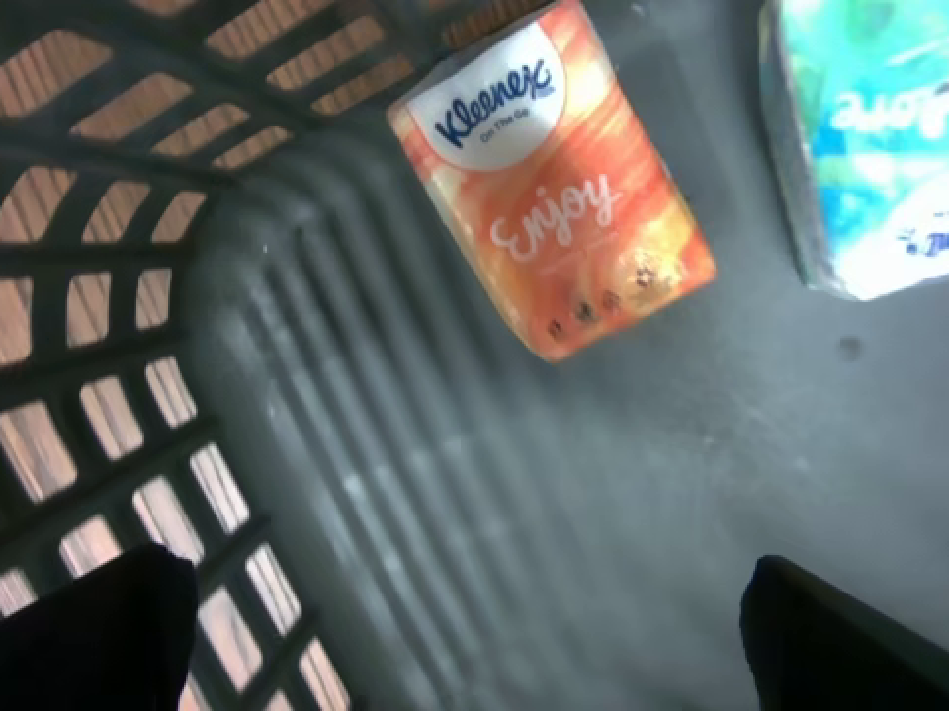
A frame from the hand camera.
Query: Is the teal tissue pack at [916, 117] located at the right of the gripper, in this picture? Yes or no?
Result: yes
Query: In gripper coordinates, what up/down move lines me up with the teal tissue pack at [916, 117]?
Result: 5.8 cm up
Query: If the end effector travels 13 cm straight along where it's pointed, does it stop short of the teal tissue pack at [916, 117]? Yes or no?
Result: no
